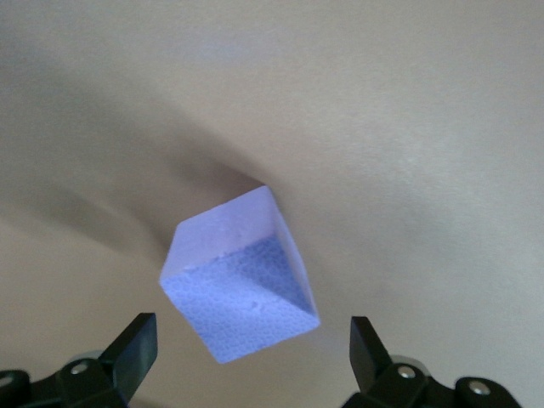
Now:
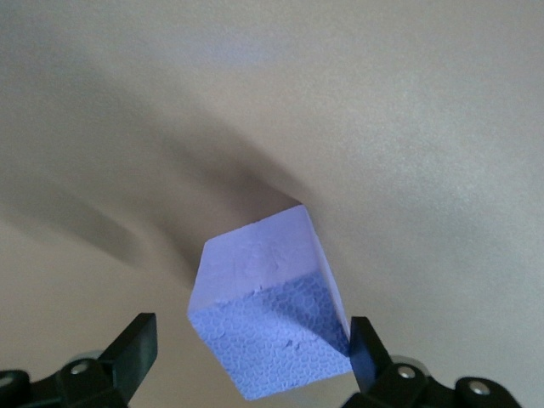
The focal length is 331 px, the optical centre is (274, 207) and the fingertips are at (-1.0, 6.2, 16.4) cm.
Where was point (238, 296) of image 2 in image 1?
[205, 262]
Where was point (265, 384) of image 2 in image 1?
[235, 346]
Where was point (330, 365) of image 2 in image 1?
[293, 324]
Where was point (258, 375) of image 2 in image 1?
[228, 337]
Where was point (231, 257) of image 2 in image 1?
[200, 233]
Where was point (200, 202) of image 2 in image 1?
[173, 190]
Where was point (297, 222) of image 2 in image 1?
[260, 199]
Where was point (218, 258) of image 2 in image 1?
[189, 235]
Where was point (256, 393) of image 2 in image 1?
[227, 356]
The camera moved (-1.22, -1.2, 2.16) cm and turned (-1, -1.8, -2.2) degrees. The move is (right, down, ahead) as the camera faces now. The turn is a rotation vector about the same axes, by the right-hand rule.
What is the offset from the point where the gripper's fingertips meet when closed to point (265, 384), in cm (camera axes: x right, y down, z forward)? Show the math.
In image 1: (235, 346)
Lens distortion: small
Corrected for the turn = (235, 346) rotated by (1, 1.8, 2.2) degrees = (241, 337)
Parallax in y = 337 - 384 = -47 px
Pixels from centre = 337 - 207 = 130 px
Depth = (focal length * move down - pixels from centre * move ahead) / parallax = (331 * (-1.2) - 130 * 2.16) / (-47) = (-397.2 - 280.8) / (-47) = -678 / (-47) = 14.4 cm
Right of the camera = (x - centre x) * depth / focal length = (265 - 274) * 14.4 / 331 = -0.4 cm
Down from the camera = (y - centre y) * depth / focal length = (384 - 207) * 14.4 / 331 = 7.7 cm
Offset = (right, down, depth) - fingertips = (-0.4, 7.7, 14.4) - (-1.0, 6.2, 16.4) = (0.6, 1.5, -2.0) cm
Would closing now pinch that exact spot? maybe
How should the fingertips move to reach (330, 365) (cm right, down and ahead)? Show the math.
In image 1: (293, 324)
Lens distortion: small
Corrected for the turn = (293, 324) rotated by (1, 1.8, 2.2) degrees = (299, 319)
Parallax in y = 319 - 365 = -46 px
Pixels from centre = 319 - 207 = 112 px
Depth = (focal length * move down - pixels from centre * move ahead) / parallax = (331 * (-1.2) - 112 * 2.16) / (-46) = (-397.2 - 241.92) / (-46) = -639.12 / (-46) = 13.9 cm
Right of the camera = (x - centre x) * depth / focal length = (330 - 274) * 13.9 / 331 = 2.4 cm
Down from the camera = (y - centre y) * depth / focal length = (365 - 207) * 13.9 / 331 = 6.6 cm
Offset = (right, down, depth) - fingertips = (2.4, 6.6, 13.9) - (-1.0, 6.2, 16.4) = (3.4, 0.4, -2.5) cm
Would closing now pinch that exact spot? maybe
